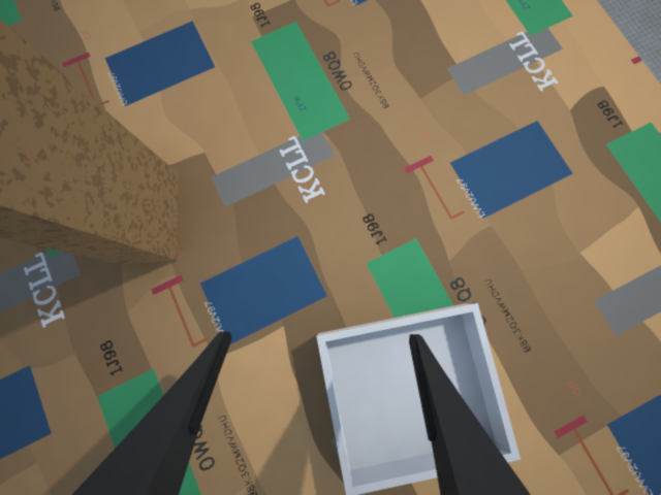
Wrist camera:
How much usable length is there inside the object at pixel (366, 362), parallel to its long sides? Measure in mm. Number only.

72

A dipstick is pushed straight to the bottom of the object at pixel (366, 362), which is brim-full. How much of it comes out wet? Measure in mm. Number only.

16

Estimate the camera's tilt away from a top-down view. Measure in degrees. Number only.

10

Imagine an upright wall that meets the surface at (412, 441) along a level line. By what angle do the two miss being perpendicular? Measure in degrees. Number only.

0

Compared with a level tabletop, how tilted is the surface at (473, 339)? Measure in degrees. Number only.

89

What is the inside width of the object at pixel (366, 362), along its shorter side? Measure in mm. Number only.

63

